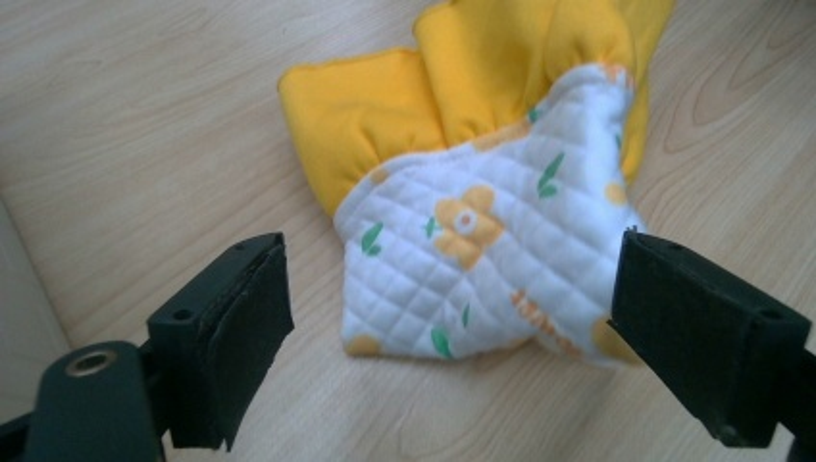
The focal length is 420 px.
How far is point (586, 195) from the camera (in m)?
0.130
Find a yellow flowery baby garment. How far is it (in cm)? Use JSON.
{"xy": [468, 139], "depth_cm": 16.8}
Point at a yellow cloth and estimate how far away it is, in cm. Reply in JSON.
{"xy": [378, 106], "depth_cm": 18.2}
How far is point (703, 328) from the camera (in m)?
0.071
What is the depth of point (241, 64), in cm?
25.1
